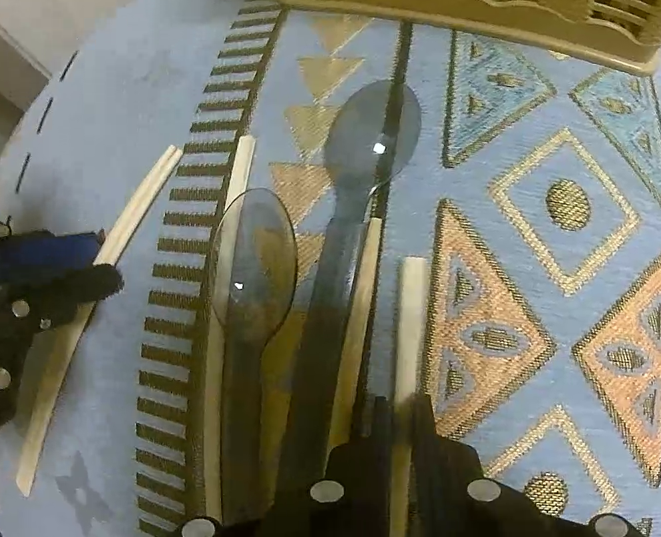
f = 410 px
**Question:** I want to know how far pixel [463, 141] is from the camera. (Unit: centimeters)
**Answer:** 14.0 cm

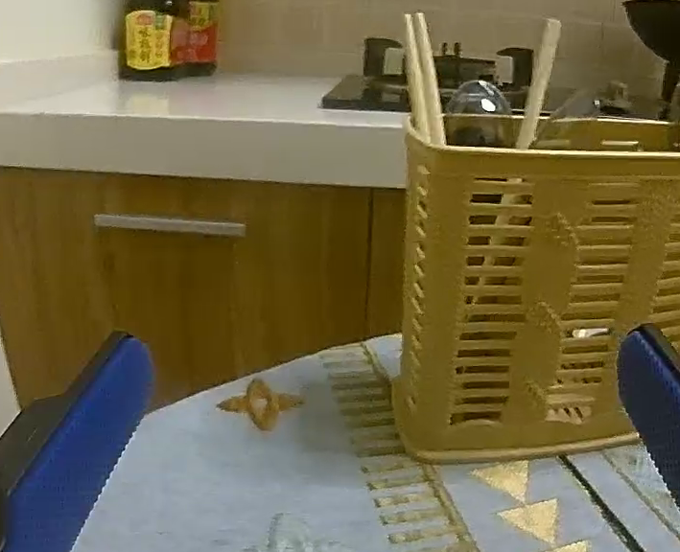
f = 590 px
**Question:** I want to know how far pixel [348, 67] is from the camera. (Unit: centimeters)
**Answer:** 99.2 cm

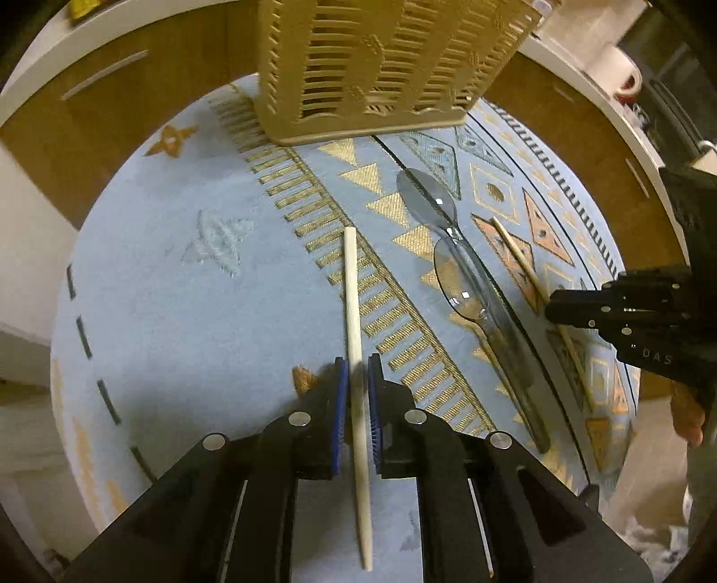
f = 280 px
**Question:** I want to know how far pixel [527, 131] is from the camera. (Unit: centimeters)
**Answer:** 25.2 cm

